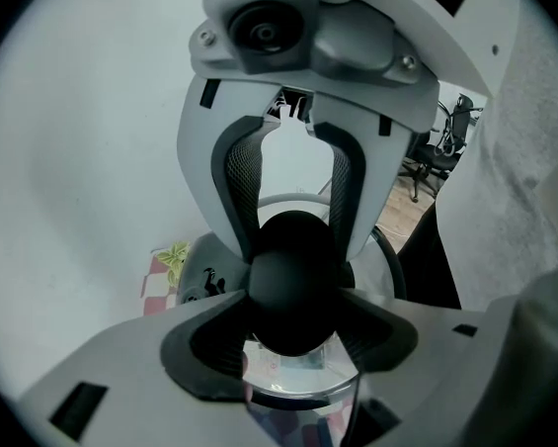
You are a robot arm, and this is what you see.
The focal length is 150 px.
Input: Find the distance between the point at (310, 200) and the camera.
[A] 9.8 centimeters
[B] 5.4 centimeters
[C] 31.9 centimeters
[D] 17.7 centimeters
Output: [D] 17.7 centimeters
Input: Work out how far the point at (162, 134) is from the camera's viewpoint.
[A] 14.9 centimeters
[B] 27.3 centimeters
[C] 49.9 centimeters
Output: [B] 27.3 centimeters
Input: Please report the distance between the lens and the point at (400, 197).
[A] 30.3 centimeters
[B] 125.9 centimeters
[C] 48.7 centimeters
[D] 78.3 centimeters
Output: [B] 125.9 centimeters
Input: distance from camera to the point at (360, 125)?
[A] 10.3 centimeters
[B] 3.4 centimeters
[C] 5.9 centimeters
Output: [C] 5.9 centimeters
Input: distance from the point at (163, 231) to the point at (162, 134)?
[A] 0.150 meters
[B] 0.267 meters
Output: [B] 0.267 meters
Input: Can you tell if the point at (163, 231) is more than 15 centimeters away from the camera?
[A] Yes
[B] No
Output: [A] Yes
